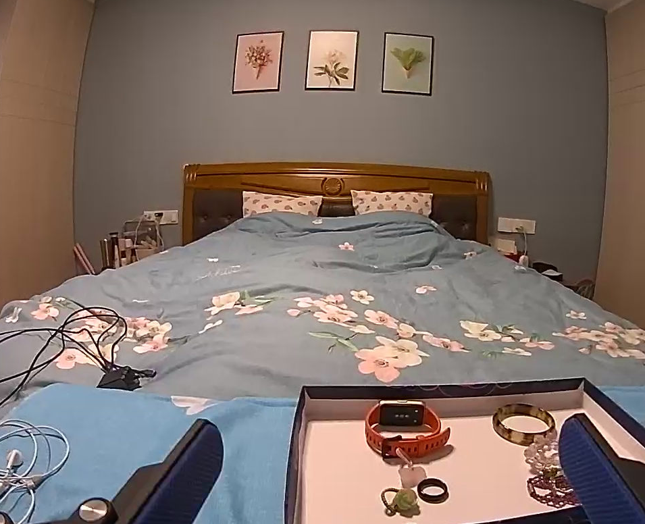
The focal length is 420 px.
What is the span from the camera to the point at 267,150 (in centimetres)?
241.3

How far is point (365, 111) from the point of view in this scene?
2330mm

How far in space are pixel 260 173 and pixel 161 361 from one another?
180.1cm

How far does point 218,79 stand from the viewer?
236.2 cm

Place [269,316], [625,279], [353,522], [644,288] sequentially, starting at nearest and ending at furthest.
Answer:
[353,522] < [269,316] < [644,288] < [625,279]

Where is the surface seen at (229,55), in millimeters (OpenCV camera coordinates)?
(-618, -1284, 2331)

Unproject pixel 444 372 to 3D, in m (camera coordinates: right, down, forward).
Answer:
(0.185, 0.168, 0.600)

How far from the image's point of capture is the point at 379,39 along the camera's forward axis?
7.374 feet

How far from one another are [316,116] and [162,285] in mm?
1555

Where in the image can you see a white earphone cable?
(4, 464)

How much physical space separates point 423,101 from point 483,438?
7.558 ft

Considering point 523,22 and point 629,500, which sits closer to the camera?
point 629,500

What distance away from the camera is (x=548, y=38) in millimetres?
2134

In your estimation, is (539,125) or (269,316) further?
(539,125)

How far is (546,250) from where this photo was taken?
93.65 inches

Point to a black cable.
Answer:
[41, 353]

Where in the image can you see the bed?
[319,298]

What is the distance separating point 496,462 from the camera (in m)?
0.288

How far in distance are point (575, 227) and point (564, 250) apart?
0.174 meters

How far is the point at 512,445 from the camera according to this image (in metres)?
0.310
